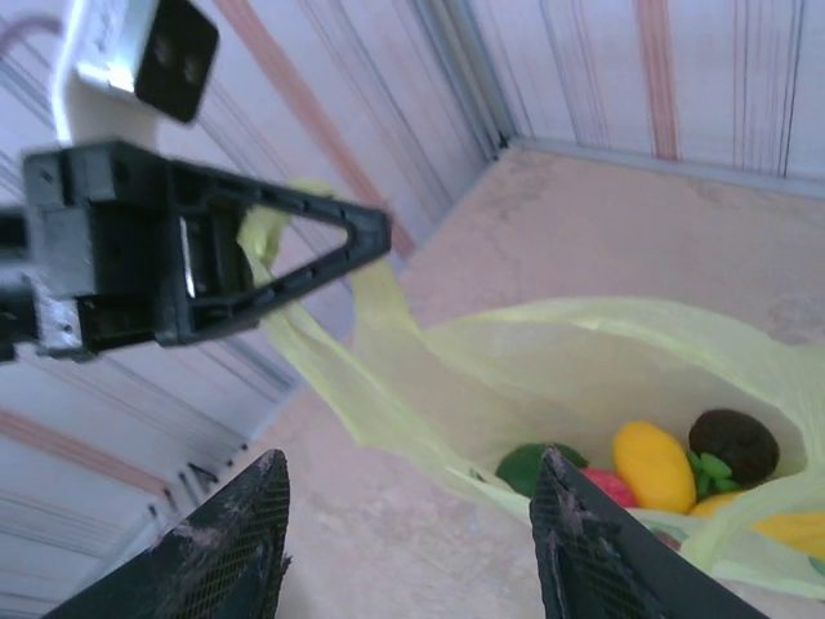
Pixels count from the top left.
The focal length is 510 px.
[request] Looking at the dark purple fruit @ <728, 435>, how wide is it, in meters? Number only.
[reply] 0.041
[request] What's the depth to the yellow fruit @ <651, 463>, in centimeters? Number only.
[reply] 40.6
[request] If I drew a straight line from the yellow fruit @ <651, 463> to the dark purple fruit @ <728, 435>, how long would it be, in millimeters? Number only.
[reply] 63
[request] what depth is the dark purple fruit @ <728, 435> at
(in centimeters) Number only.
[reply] 39.6
